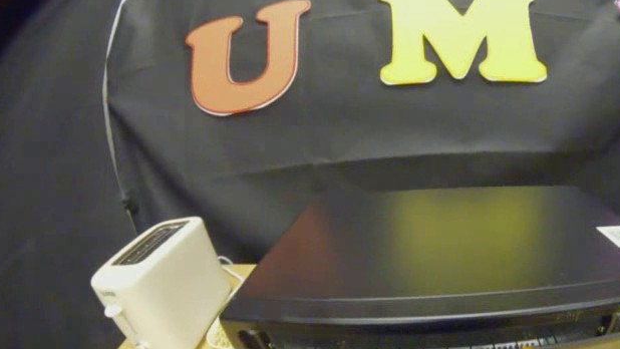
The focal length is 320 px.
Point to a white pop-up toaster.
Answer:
(160, 284)

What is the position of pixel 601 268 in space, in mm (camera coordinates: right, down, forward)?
(177, 61, 130)

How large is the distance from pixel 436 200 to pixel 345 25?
50.9cm

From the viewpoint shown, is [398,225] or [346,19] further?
[346,19]

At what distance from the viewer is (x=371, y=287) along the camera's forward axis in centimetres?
17.7

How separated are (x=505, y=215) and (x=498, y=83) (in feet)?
1.44

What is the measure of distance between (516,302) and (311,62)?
0.63m

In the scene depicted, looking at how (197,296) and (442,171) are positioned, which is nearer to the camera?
(197,296)

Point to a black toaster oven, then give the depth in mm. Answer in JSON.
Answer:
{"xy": [446, 254], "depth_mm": 196}

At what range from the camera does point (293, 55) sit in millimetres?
651

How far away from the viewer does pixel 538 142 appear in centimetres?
52.5

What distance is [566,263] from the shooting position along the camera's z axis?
14.8cm

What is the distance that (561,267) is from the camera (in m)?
0.14

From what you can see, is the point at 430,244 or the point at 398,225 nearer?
the point at 430,244

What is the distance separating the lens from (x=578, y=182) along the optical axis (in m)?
0.50

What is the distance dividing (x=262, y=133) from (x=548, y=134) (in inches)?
23.26

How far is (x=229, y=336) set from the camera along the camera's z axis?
181 mm

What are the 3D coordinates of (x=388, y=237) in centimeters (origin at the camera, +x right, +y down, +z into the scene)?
(6.1, 5.6, 24.1)

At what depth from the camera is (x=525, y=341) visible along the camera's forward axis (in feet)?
0.40
